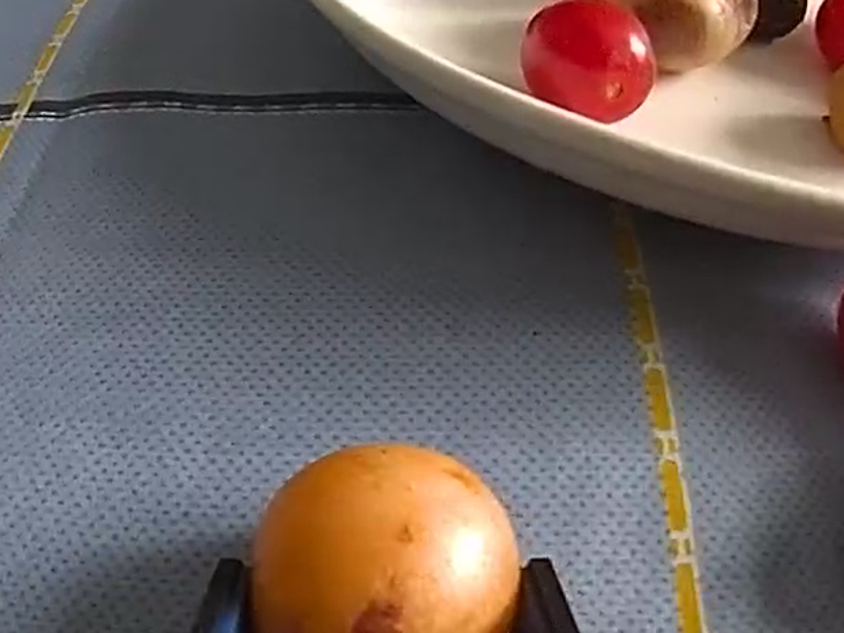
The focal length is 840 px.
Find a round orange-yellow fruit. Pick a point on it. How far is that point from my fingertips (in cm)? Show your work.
Where the fingertips would meet: at (380, 597), depth ≈ 13.1 cm
Round orange-yellow fruit: at (379, 558), depth ≈ 10.4 cm
Forward = object depth - fingertip depth = 10.4 - 13.1 = -2.7 cm
Right of the fingertips ≈ 0.0 cm
Down from the fingertips ≈ -1.2 cm
Straight-line distance = √(forward² + right² + down²) = √((-2.7)² + 0.0² + (-1.2)²) = 3.0 cm
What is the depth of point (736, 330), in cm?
16.5
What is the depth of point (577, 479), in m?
0.145
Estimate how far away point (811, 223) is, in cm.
14.1
